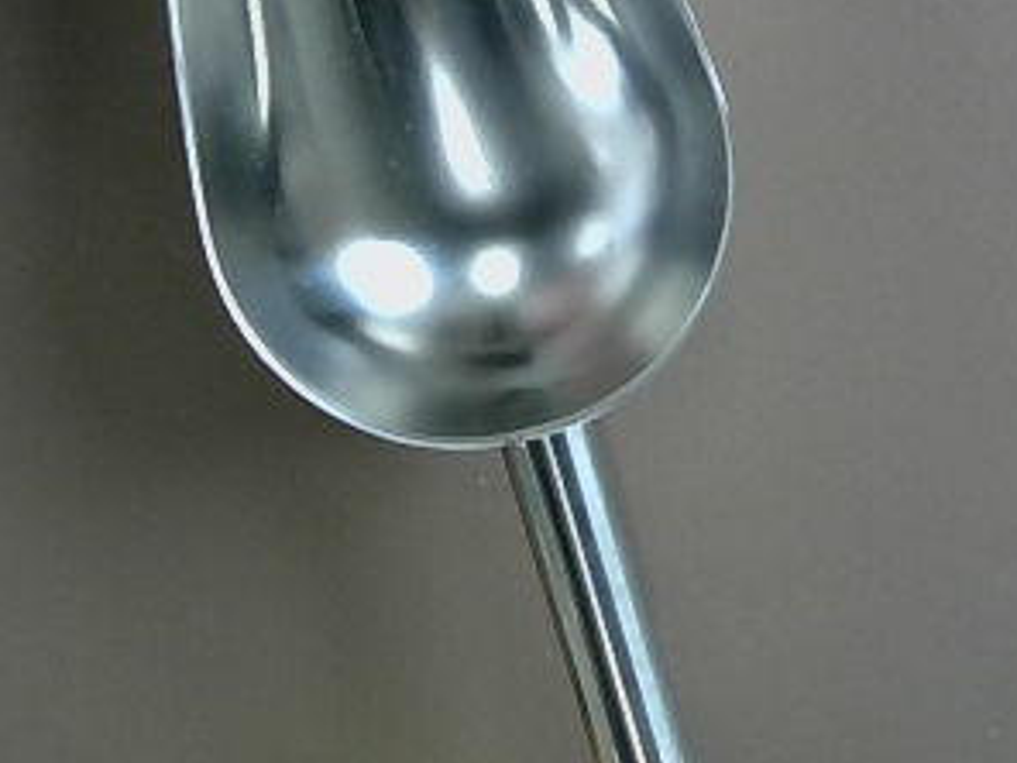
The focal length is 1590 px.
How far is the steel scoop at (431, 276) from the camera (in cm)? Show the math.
Actual size ~ 9.1 cm
Opposite edges: (233, 315), (729, 220)
Size in pixels = sqrt((729 - 233)**2 + (315 - 220)**2) = 505 px
Distance from the camera = focal length * actual size / size in pixels = 1590 * 9.1 / 505 = 28.7 cm
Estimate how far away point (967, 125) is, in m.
0.33
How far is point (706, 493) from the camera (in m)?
0.35
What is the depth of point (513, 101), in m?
0.30
